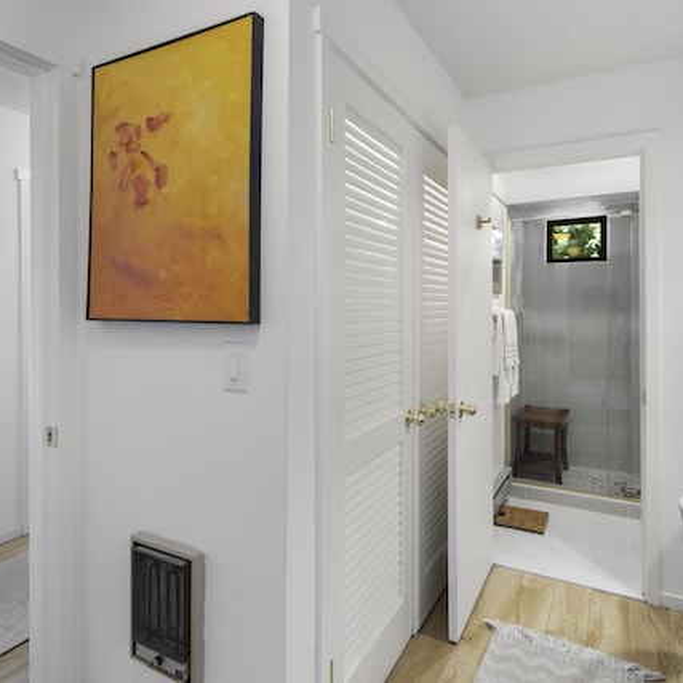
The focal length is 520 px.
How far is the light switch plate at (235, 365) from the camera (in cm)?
125.4
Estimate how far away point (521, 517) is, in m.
3.293
